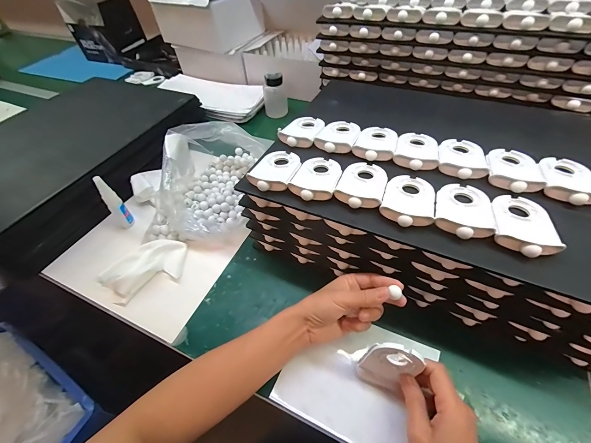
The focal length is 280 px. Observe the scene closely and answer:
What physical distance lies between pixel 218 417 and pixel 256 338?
0.091m

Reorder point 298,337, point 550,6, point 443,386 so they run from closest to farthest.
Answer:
1. point 443,386
2. point 298,337
3. point 550,6

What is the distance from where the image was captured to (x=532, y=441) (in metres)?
0.299

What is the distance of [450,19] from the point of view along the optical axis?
448mm

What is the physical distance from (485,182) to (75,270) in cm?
62.8

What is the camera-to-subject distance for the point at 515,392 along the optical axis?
33.1 centimetres

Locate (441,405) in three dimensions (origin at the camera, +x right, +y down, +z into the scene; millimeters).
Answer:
(142, 180, 273)

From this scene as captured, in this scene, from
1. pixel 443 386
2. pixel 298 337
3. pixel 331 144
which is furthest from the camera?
pixel 331 144

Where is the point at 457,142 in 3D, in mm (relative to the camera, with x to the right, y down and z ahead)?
(236, -115, 407)

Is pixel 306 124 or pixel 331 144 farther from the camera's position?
pixel 306 124

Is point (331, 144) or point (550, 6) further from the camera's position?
point (550, 6)

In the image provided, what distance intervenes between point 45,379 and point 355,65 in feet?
3.084

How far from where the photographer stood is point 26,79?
1101 mm

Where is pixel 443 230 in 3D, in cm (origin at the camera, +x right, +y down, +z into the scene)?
(16.4, 1.0, 31.0)

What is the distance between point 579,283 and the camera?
26.9 cm

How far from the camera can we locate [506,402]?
32.5 centimetres

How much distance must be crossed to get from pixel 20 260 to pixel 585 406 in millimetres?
787

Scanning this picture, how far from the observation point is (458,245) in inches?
11.83

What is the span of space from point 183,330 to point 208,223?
0.592 ft

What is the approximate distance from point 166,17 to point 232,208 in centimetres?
61.8

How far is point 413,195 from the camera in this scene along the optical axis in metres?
0.344

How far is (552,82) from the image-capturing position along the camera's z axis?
0.454 metres

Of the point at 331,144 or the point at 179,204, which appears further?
the point at 179,204
